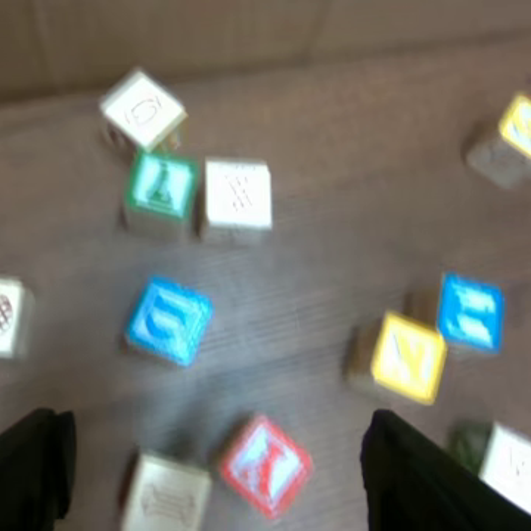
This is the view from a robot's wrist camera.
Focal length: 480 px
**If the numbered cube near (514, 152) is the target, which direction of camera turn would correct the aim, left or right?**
right

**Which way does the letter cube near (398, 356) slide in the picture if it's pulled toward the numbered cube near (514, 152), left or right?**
right

